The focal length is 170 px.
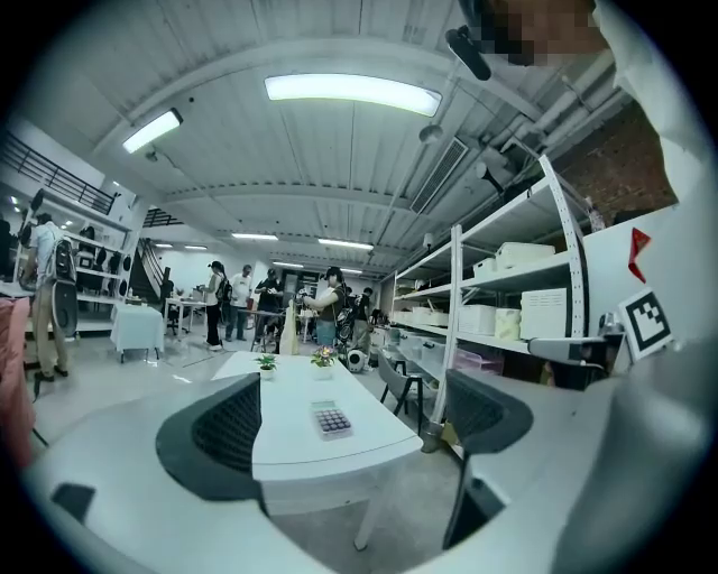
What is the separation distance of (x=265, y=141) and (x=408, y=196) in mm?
2166

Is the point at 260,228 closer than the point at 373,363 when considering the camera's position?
No

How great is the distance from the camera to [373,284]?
562.2 cm

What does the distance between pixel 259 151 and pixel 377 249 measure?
345.0 centimetres

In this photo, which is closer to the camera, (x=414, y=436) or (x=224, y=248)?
(x=414, y=436)

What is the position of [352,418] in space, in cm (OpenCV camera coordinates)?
(-1.3, 40.2, 45.1)

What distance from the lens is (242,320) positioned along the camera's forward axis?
3598 millimetres

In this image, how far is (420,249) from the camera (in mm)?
3999

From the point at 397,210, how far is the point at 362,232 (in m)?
1.54

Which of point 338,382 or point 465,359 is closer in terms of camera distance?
point 338,382

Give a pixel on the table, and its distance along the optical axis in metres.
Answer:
[292,431], 0.353 metres

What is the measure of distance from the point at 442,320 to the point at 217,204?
4.56 m

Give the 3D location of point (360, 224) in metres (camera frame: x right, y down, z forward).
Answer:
(0.080, -1.410, 3.575)

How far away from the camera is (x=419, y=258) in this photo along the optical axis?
4.26 metres

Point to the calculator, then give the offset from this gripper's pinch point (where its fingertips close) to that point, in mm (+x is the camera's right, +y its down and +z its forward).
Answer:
(332, 418), offset (-77, 315, 300)

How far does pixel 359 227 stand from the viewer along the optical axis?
3.67 m

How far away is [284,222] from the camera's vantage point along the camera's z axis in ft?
12.34

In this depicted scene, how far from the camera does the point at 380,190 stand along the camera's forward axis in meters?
2.37

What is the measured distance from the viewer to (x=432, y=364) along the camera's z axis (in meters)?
1.57
